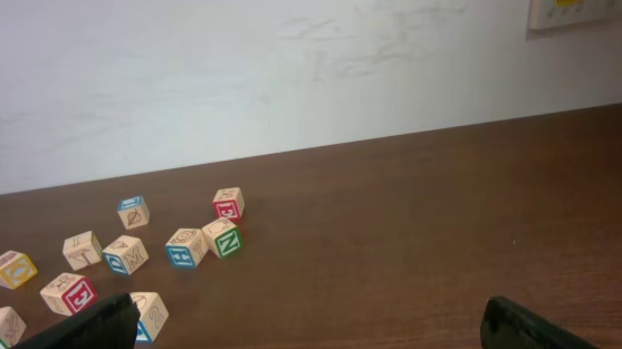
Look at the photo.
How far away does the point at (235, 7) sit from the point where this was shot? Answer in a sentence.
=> The estimated depth of the point at (235, 7) from the camera is 0.528 m.
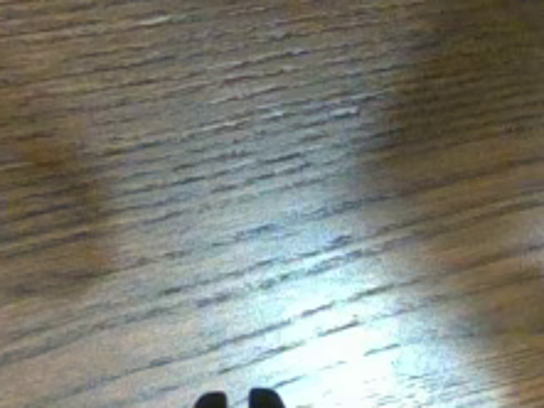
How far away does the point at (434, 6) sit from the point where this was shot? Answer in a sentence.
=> The estimated depth of the point at (434, 6) from the camera is 0.109 m.
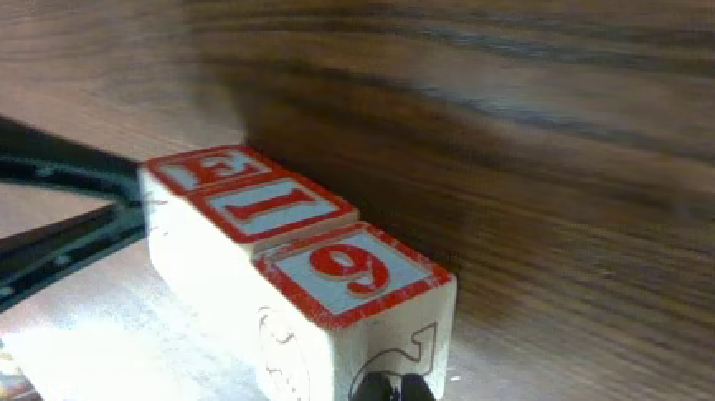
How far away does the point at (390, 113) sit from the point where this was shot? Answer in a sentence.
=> The estimated depth of the point at (390, 113) from the camera is 0.116 m.
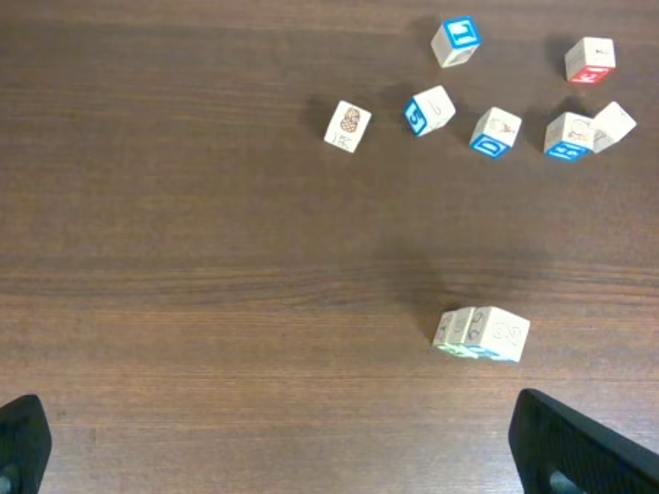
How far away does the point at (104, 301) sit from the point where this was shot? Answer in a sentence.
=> The estimated depth of the point at (104, 301) from the camera is 0.386 m.
